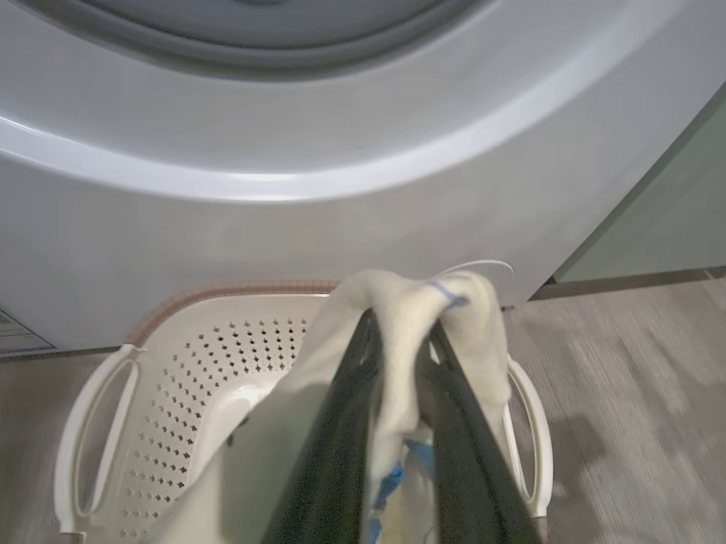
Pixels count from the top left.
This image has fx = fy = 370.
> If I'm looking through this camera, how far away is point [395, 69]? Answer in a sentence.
It's about 197 mm away.
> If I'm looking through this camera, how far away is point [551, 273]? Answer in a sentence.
It's about 389 mm away.
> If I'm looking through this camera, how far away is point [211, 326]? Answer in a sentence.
It's about 332 mm away.
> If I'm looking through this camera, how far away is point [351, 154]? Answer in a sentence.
It's about 240 mm away.
